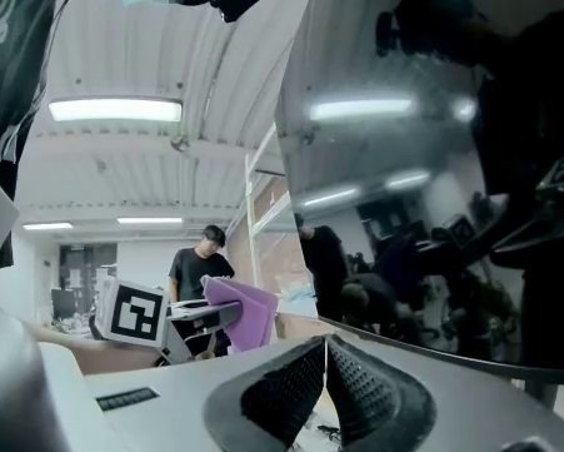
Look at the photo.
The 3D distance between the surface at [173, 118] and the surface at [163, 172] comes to 1.57m.
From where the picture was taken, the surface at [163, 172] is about 2.76m away.
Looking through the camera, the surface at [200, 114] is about 1.94m away.
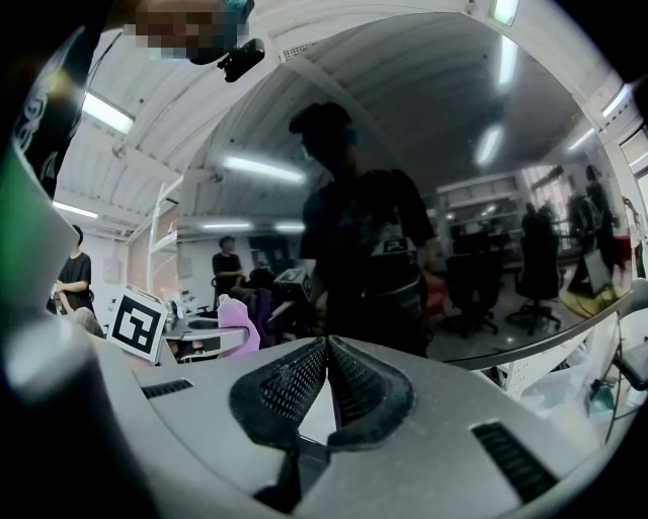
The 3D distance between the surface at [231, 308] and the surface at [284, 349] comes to 0.16m.
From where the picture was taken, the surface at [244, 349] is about 0.20m away.
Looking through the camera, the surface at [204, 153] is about 1.46m away.
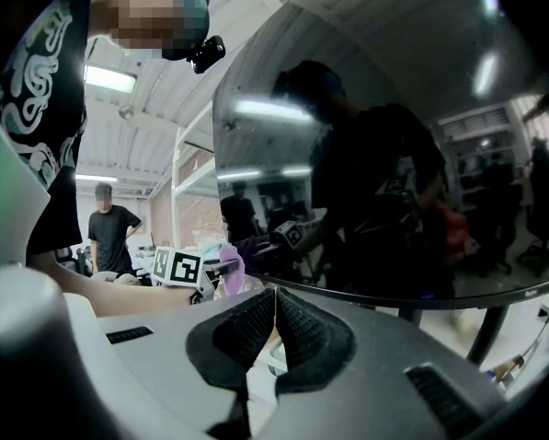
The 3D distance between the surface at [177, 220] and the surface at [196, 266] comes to 0.83m.
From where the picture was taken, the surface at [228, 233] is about 0.41m away.
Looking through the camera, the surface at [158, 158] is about 2.39m away.
